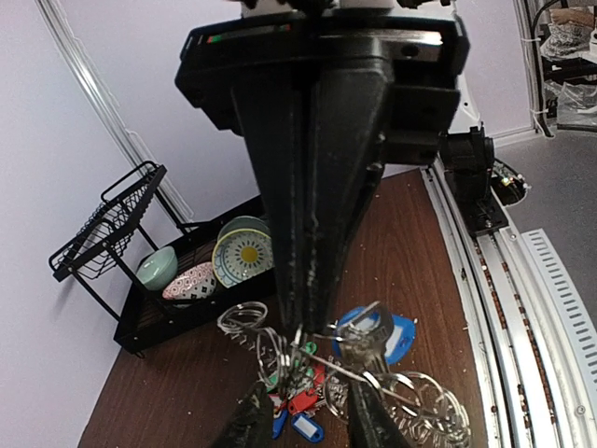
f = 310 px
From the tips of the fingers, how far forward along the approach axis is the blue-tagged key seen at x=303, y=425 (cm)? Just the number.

14.2

